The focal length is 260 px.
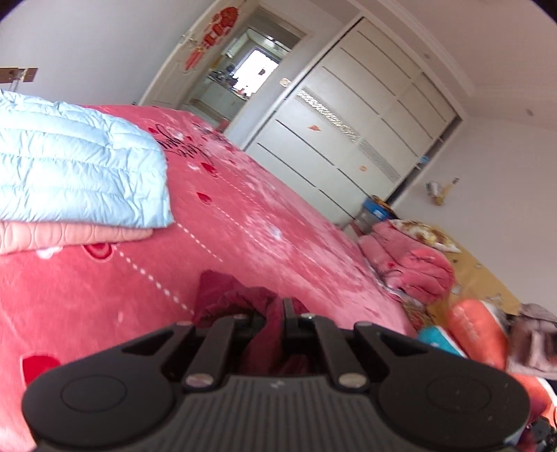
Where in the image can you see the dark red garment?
(226, 295)

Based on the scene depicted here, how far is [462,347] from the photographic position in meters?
0.66

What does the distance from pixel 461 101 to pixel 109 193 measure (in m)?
3.00

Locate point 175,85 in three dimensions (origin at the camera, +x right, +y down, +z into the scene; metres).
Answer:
(-1.030, -1.635, 2.165)

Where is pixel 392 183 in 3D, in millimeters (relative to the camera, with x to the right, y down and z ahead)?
(1160, -615, 2369)

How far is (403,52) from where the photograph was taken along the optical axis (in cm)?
179.6

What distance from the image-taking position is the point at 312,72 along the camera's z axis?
2004mm

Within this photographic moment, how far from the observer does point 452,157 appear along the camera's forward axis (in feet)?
6.47

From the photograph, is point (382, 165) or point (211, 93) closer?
point (382, 165)

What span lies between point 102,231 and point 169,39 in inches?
84.48

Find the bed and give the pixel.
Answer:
[279, 215]

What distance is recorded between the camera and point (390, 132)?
2.16 m

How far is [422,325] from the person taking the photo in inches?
41.51

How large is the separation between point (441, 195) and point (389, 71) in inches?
50.33

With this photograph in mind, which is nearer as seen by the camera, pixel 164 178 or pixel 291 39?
pixel 164 178

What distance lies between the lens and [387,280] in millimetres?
1231

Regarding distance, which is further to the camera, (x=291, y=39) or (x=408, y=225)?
(x=291, y=39)

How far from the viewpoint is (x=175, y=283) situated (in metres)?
0.38

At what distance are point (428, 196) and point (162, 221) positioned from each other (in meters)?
2.29
